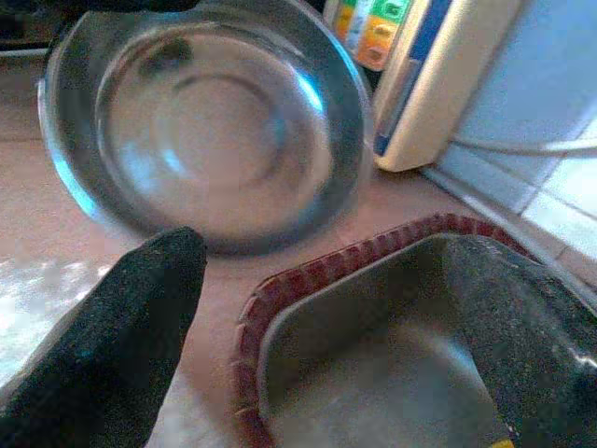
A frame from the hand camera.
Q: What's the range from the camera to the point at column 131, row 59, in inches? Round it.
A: 6 in
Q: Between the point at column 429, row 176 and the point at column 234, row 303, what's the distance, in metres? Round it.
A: 0.31 m
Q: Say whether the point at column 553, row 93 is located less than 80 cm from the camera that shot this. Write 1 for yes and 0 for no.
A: 1
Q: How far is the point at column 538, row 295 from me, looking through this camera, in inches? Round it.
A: 3 in
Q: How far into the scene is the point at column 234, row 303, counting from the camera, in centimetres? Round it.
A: 20 cm
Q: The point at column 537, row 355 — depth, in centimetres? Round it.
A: 6 cm
